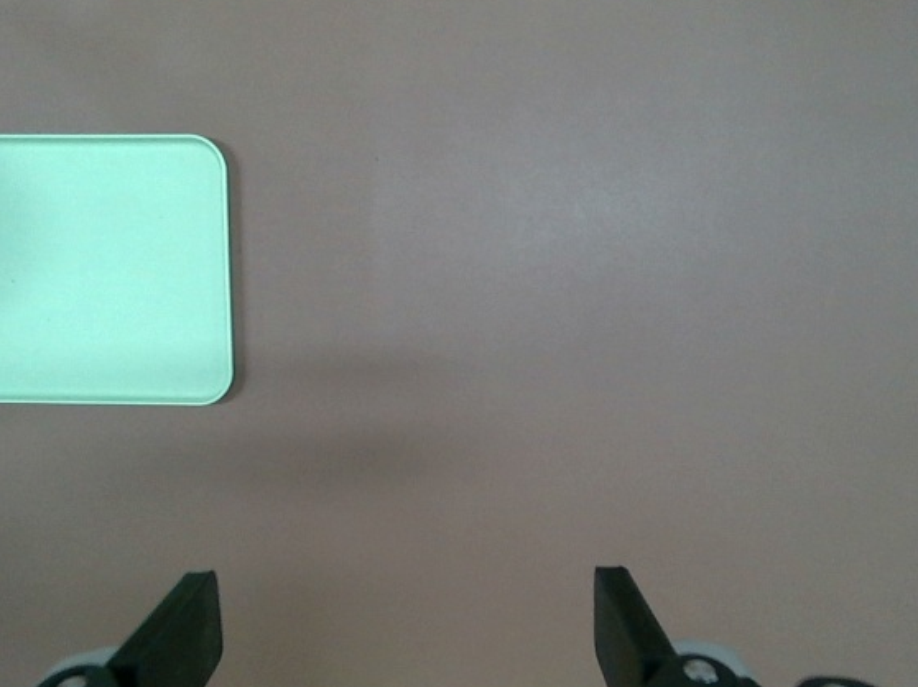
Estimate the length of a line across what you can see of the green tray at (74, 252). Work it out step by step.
True size ≈ 26.4 cm
Edges: (75, 137), (75, 401)
Size in pixels = 401 - 137 = 264 px
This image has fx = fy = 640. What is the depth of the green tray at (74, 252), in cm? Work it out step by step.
Distance = focal length · true size / size in pixels = 640 · 26.4 / 264 = 64.0 cm
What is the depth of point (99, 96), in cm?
61.5
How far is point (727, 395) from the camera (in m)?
0.632
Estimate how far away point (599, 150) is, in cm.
60.9
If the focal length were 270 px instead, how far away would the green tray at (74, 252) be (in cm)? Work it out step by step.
Distance = focal length · true size / size in pixels = 270 · 26.4 / 264 = 27.0 cm
